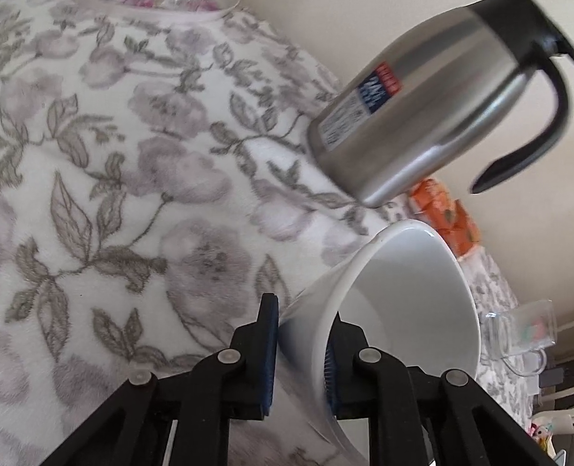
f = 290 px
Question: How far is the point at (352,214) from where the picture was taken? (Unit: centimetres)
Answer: Roughly 27.1 centimetres from the viewpoint.

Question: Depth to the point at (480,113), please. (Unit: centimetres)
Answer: That's 18.5 centimetres.

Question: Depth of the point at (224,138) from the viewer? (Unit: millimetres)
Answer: It's roughly 229 millimetres from the lens.

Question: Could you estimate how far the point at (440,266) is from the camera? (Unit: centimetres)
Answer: 14.1 centimetres from the camera.

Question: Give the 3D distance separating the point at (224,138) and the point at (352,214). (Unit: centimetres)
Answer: Around 13.7 centimetres, point to point.

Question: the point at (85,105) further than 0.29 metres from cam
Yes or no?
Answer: No

